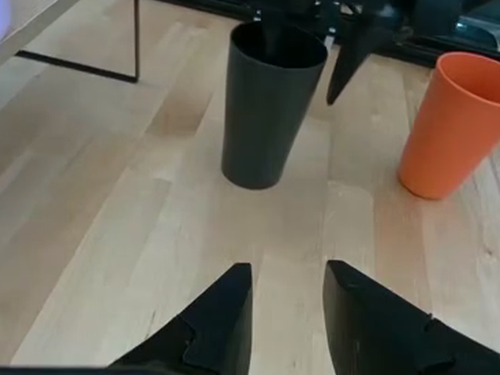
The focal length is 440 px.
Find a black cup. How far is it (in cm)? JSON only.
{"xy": [271, 80], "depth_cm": 32.6}
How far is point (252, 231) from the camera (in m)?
0.381
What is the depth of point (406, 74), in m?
0.631
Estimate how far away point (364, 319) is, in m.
0.076
